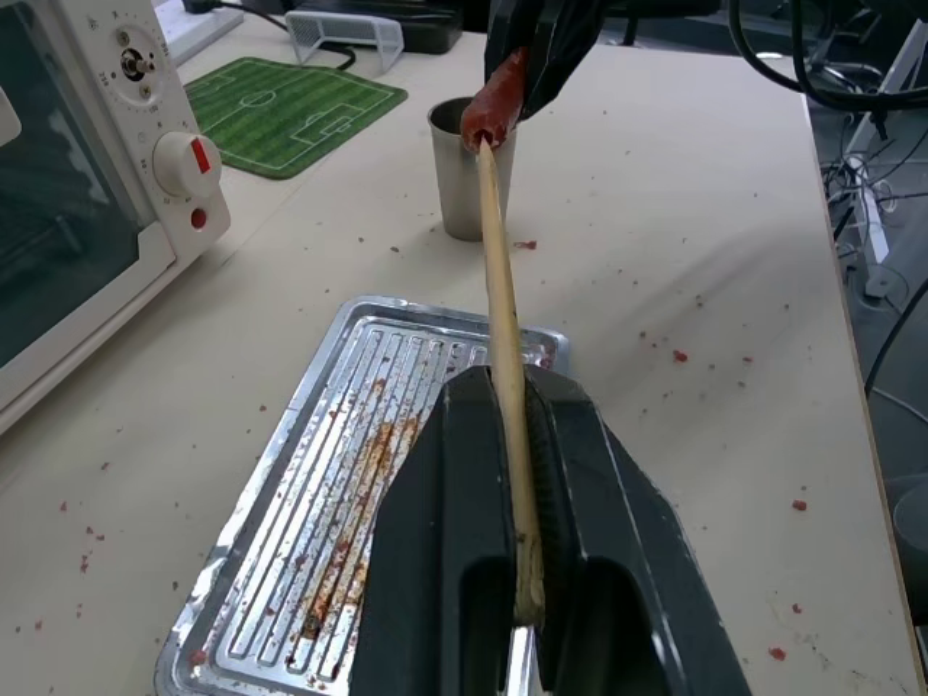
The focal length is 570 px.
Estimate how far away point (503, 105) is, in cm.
17.3
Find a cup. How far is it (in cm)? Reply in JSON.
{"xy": [456, 163], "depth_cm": 36.8}
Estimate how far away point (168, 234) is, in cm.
34.1
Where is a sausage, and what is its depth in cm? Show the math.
Pixel: (490, 116)
Edges: (483, 88), (519, 115)
Apparent span = sqrt((519 - 483)^2 + (115 - 88)^2) = 45 px
True span ≈ 1.4 cm
Depth = focal length * true span / apparent span = 570 * 1.4 / 45 = 17.7 cm
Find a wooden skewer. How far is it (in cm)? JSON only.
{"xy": [508, 325], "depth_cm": 9.7}
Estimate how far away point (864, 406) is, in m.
0.297
